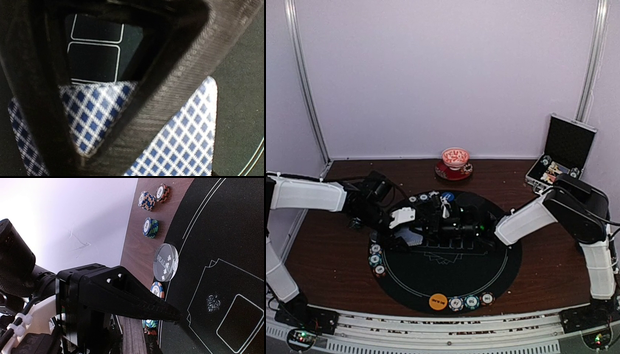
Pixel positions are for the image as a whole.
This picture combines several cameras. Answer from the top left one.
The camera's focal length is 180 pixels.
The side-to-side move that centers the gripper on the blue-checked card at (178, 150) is 1.5cm right.
